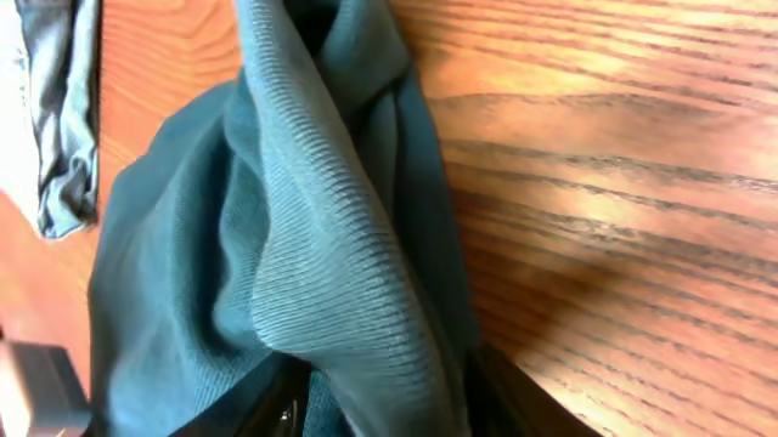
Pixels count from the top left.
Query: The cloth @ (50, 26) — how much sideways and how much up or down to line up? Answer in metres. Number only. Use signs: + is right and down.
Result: [-0.263, -0.080]
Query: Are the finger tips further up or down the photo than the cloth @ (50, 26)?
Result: down
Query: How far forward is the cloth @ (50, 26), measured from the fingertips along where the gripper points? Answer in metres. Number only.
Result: 0.265
